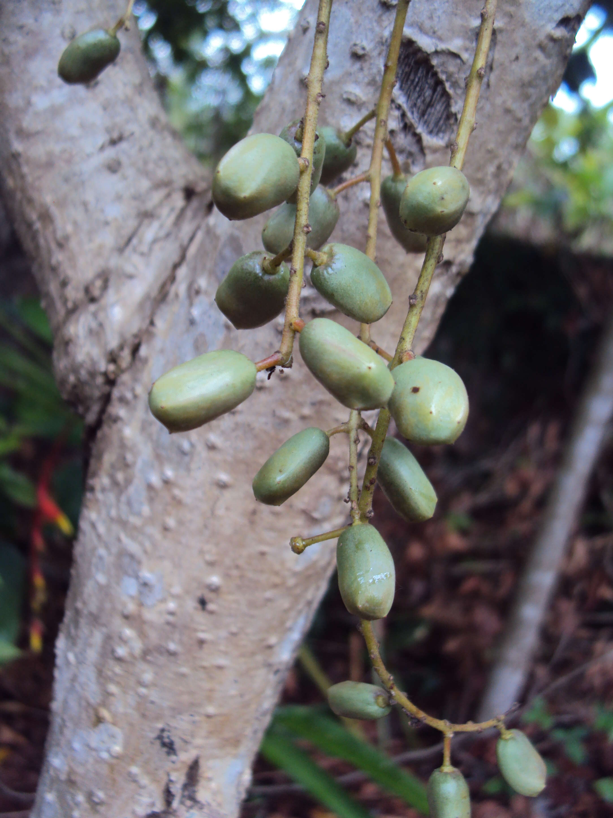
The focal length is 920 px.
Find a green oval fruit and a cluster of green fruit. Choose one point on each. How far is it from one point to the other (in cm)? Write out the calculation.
Green oval fruit: pixel (202, 389), depth ≈ 22.3 cm
Cluster of green fruit: pixel (324, 341), depth ≈ 21.9 cm
Difference in the image plane ≈ 3.2 cm
Depth difference = 22.3 - 21.9 = 0.4 cm
Distance = √(difference in the image plane² + depth difference²) = √(3.2² + 0.4²) = 3.2 cm
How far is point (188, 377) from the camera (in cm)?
22.5
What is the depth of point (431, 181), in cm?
24.0
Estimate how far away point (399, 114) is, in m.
0.334
